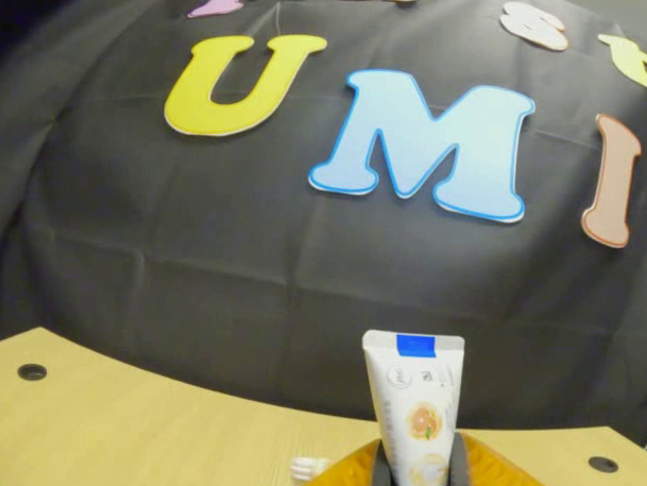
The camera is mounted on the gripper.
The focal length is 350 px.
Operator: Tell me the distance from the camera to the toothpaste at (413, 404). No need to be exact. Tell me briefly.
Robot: Around 9 cm.
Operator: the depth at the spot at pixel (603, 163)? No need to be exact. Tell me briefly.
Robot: Estimated at 58 cm.
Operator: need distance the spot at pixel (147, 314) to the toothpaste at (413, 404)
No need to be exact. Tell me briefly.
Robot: roughly 70 cm
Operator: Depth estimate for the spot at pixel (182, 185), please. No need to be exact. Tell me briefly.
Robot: Its depth is about 68 cm.
